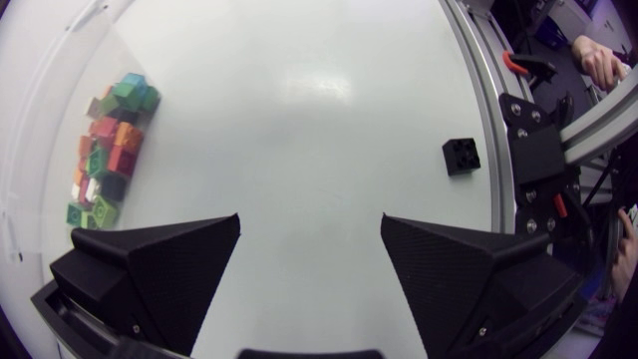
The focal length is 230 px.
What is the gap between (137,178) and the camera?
0.229m

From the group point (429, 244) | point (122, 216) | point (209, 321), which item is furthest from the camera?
point (122, 216)

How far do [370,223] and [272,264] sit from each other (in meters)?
0.095

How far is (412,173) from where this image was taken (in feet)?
0.656

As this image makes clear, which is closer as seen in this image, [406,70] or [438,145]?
[438,145]

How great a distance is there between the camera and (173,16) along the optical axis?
1.087ft

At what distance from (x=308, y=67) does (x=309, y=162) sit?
0.376 feet

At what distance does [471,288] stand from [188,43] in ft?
1.345

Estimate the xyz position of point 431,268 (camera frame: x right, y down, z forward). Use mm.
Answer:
(40, 35, 60)

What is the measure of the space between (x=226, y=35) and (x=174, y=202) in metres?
0.244

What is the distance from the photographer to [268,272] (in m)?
0.186

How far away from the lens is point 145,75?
221mm

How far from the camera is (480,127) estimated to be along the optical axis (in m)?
0.206

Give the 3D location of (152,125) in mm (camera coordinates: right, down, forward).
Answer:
(-213, -51, 250)

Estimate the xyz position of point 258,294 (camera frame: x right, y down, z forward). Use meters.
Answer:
(-0.047, 0.122, 0.180)

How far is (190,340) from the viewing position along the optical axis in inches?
2.04

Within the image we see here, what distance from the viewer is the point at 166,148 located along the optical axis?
0.235 m

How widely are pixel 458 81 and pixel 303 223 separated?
0.249m

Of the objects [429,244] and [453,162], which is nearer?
[429,244]

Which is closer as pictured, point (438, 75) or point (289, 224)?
point (289, 224)

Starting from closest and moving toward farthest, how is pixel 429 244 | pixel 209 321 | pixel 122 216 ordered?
pixel 429 244, pixel 209 321, pixel 122 216

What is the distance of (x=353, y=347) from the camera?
0.156 meters

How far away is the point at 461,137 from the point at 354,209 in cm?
14.3
